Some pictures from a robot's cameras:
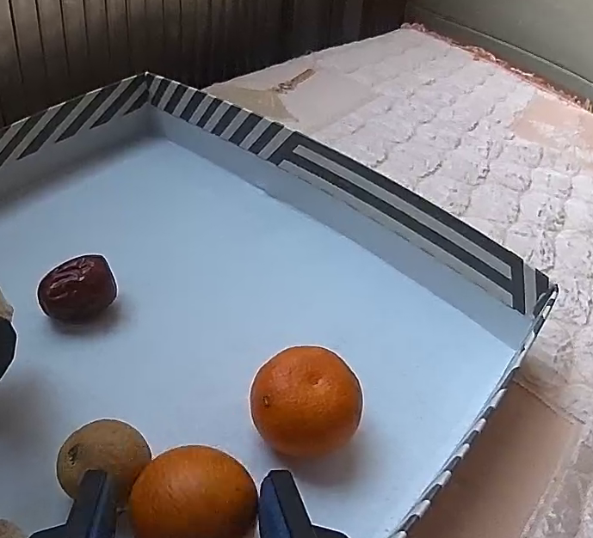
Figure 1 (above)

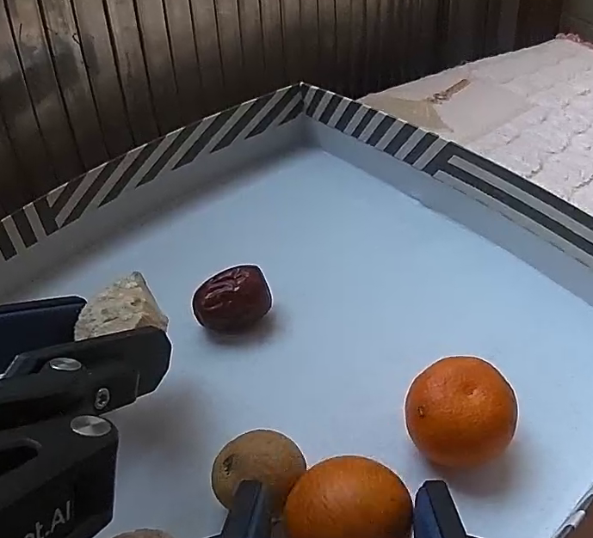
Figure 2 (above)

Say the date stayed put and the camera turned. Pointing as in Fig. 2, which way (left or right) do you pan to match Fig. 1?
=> Right
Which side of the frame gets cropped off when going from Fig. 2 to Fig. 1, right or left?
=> Left
